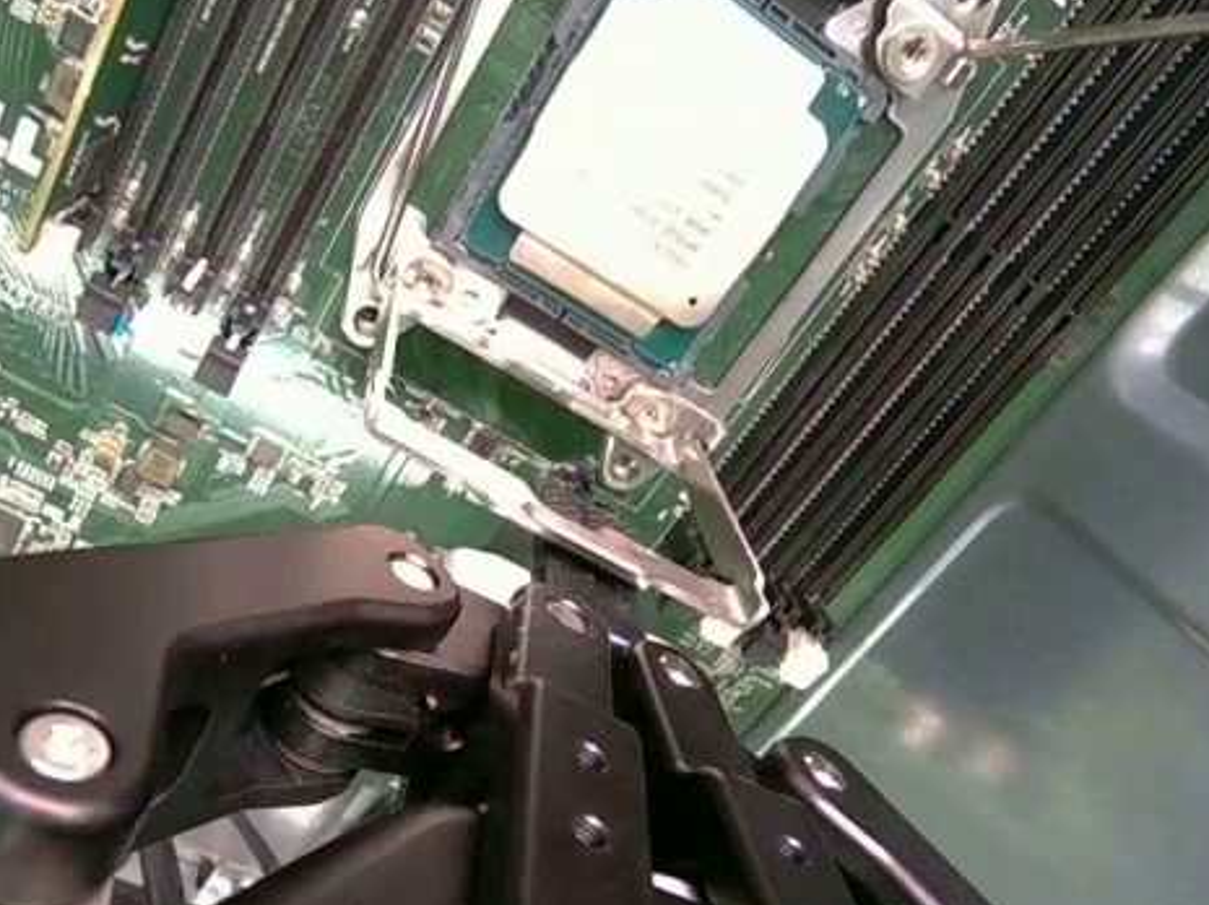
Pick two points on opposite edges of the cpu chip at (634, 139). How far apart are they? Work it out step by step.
Real span ≈ 4.3 cm
Edges: (557, 86), (773, 236)
Span in pixels = √((773 − 557)² + (236 − 86)²) = 263 px
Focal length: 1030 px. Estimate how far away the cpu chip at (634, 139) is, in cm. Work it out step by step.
Depth = focal length × real span / span in pixels = 1030 × 4.3 / 263 = 16.8 cm
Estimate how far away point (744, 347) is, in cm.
18.6
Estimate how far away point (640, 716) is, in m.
0.122
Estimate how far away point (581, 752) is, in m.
0.098
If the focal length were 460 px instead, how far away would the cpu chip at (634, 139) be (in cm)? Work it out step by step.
Depth = focal length × real span / span in pixels = 460 × 4.3 / 263 = 7.5 cm
